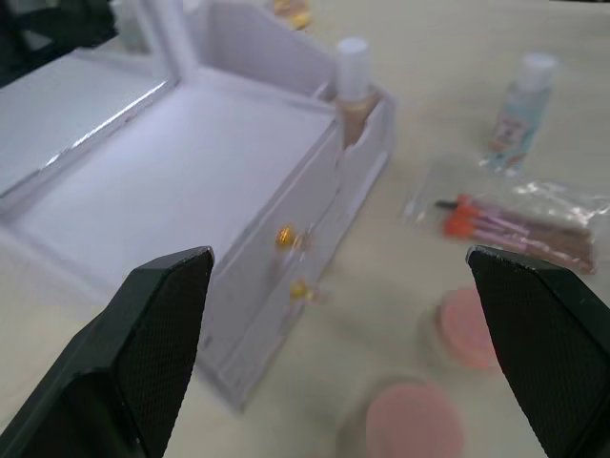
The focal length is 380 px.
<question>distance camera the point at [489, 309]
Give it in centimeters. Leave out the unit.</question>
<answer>9.1</answer>
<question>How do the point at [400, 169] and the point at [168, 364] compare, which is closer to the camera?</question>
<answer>point at [168, 364]</answer>
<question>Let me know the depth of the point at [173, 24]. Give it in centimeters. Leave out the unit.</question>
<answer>24.4</answer>
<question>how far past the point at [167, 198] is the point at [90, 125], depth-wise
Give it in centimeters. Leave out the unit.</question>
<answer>4.9</answer>
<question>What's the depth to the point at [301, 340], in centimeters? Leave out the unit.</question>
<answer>25.2</answer>
